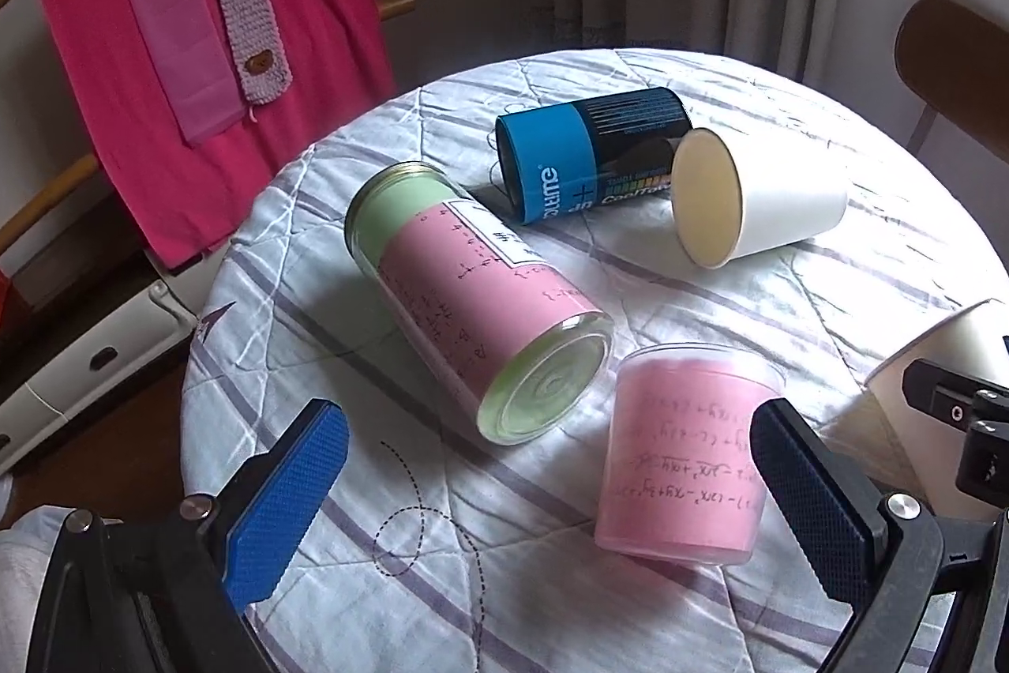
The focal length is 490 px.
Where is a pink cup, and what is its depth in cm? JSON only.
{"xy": [681, 489], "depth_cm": 12.9}
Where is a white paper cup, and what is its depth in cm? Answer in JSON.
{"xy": [743, 193], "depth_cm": 20.7}
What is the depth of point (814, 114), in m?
0.357
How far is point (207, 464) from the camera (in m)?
0.187
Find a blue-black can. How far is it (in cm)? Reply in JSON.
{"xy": [580, 154], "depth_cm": 25.3}
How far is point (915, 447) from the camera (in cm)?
15.0
